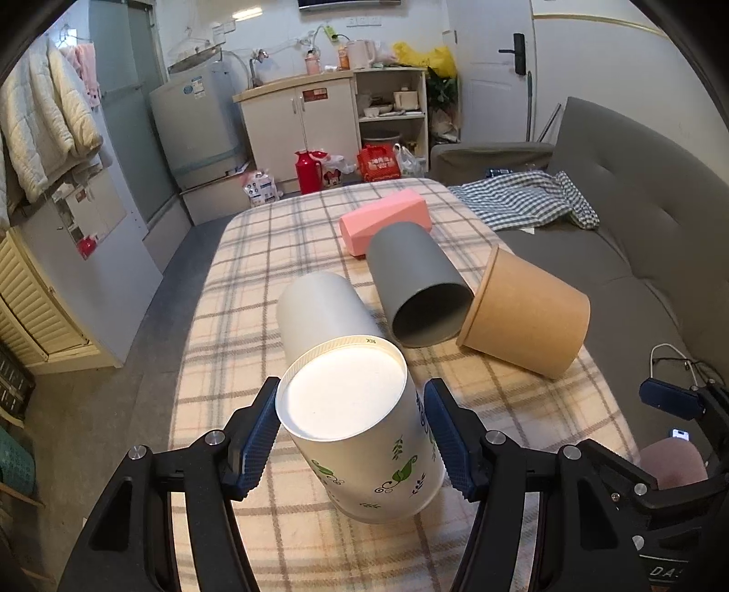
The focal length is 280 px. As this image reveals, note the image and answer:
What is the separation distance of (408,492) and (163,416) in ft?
3.200

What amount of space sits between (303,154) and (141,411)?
1.468 metres

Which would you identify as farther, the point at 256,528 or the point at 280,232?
the point at 280,232

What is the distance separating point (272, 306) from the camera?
0.953ft

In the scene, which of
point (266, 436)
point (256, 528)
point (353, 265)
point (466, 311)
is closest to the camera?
point (266, 436)

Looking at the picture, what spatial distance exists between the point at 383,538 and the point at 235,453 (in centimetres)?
13.4

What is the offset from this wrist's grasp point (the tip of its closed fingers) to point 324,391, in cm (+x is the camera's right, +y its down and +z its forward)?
(-1.1, -0.6, -3.3)

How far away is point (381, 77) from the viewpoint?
1.435 meters

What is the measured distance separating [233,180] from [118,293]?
1.043 m

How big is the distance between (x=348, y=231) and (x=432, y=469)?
24.9 cm

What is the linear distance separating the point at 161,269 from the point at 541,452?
5.846 ft

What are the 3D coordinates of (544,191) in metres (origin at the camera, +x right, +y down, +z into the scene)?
(0.642, -0.408, 0.728)

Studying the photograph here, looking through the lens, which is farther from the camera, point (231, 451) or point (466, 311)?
point (466, 311)

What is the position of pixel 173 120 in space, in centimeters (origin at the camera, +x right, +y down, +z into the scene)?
(-113.4, -119.6, 116.6)

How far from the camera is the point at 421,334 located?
0.240 metres

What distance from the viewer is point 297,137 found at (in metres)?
1.533

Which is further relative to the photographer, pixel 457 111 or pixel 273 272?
pixel 457 111

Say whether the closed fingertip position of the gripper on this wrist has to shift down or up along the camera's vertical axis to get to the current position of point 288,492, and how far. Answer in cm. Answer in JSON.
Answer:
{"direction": "down", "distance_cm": 9.1}

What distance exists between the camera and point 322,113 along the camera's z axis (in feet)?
4.701

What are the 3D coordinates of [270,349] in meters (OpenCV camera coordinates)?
(-0.078, 0.035, 0.251)

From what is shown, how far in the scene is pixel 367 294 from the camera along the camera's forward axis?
0.288 metres

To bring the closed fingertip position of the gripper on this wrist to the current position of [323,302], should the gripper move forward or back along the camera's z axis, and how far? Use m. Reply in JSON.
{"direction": "forward", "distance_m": 0.059}

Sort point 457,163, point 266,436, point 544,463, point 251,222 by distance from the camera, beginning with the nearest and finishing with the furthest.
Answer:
point 544,463 → point 266,436 → point 251,222 → point 457,163

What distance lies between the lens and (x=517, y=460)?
0.062m

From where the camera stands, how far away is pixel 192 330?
0.277m

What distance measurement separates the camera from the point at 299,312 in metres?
0.191

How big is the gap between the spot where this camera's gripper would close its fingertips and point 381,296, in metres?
0.106
